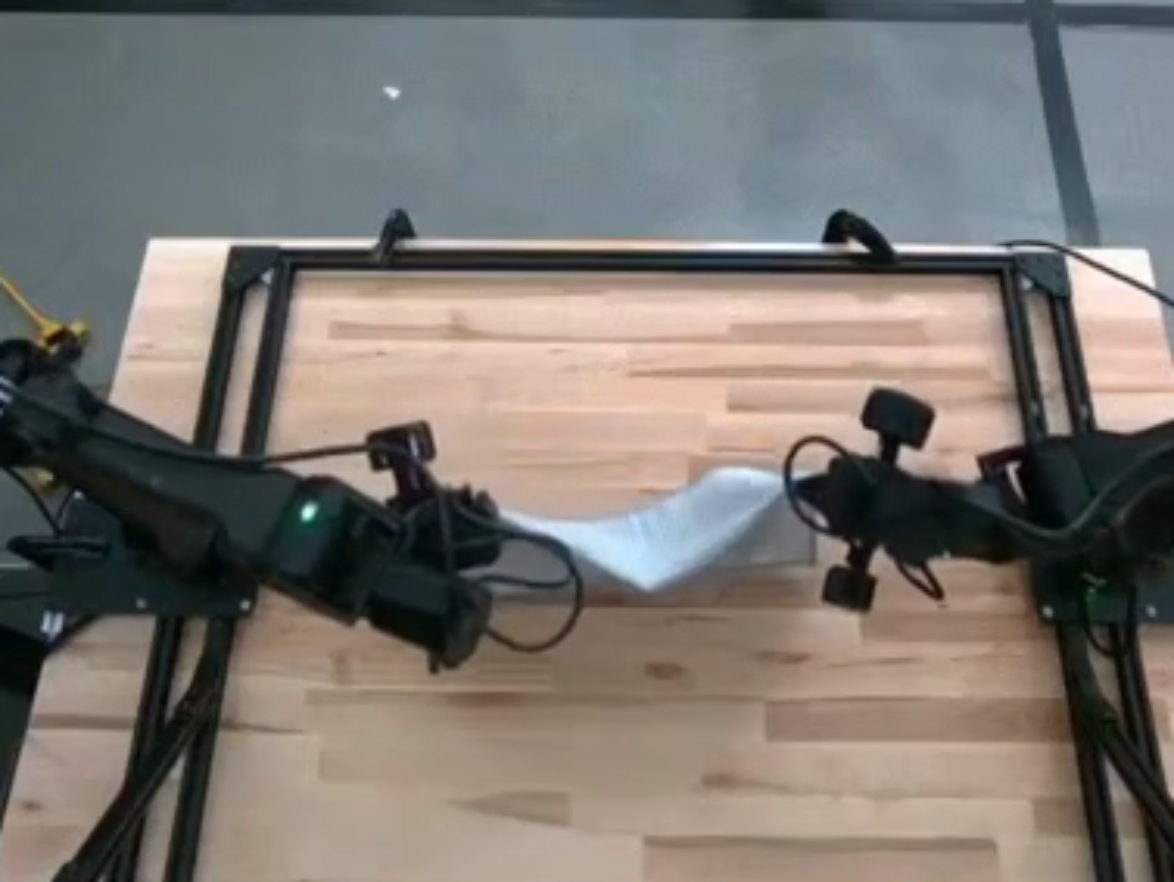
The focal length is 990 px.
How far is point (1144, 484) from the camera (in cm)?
69.3
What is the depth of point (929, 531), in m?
0.691
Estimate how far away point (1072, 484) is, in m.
0.703
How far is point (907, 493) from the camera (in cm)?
70.7
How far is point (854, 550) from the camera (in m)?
0.826
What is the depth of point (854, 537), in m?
0.758
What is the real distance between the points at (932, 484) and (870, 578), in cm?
15.3
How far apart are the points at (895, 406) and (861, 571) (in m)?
0.139
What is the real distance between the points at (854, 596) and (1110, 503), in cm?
21.0
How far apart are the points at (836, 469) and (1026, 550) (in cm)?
15.2
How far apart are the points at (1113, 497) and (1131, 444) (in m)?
0.043
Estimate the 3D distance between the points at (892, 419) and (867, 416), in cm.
2.1
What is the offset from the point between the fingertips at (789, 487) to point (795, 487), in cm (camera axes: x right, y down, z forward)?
0.5, 0.0, -0.5
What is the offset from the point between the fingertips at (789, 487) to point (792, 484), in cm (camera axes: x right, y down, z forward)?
0.1, -0.3, -0.8
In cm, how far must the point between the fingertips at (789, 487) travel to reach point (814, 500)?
3.9
